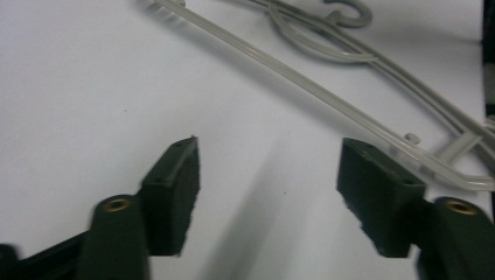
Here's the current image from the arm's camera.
Q1. Which has more distance from the camera: point 109,178 or point 246,23? Answer in a sentence.
A1. Of point 246,23 and point 109,178, the camera is farther from point 246,23.

Q2. I want to know how far point 164,196 is from the camera. In millimetres, please. Answer in a sentence.
A2. The distance from the camera to point 164,196 is 68 millimeters.

Q3. Please compare point 167,76 and point 72,125 and say which is nearer to the camera. Answer in a sentence.
A3. Comparing point 167,76 with point 72,125, the nearer to the camera is point 72,125.

Q4. What's the distance from my viewpoint to point 271,202? In millimetres, please. Answer in a sentence.
A4. Point 271,202 appears at a camera distance of 158 millimeters.

Q5. Could you estimate how far point 144,98 is from the camera? In millimetres, please. Answer in a sentence.
A5. Along the camera's viewing axis, point 144,98 is 193 millimeters out.

Q6. Between point 246,23 and point 164,196, how far is it? In millimetres, please. Answer in a sentence.
A6. The vector from point 164,196 to point 246,23 has a length of 237 millimeters.

Q7. How far would I have to move to get from point 144,98 to point 72,125 in a straight line? In millimetres, please. Answer in a sentence.
A7. Point 144,98 and point 72,125 sit about 51 millimeters from each other.

